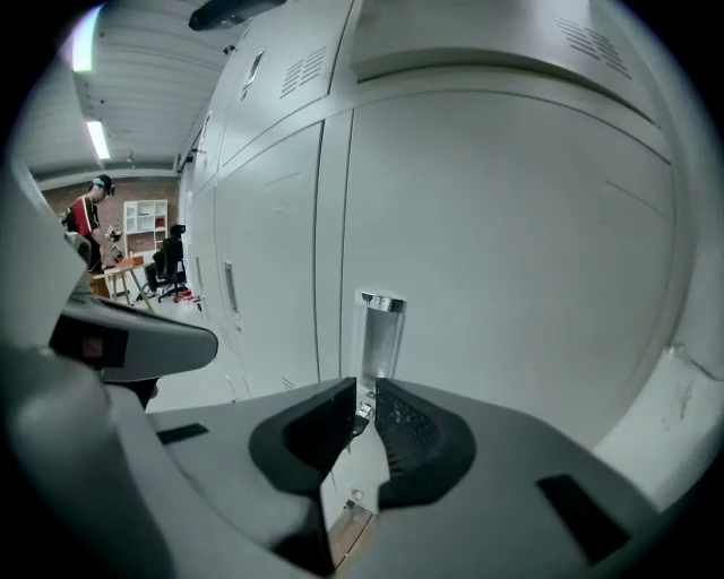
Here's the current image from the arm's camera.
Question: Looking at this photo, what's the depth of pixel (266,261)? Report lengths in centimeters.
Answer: 18

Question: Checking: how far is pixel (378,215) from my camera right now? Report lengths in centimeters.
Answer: 11

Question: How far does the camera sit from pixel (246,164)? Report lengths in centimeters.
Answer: 17

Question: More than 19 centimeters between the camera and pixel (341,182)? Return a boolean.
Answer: false

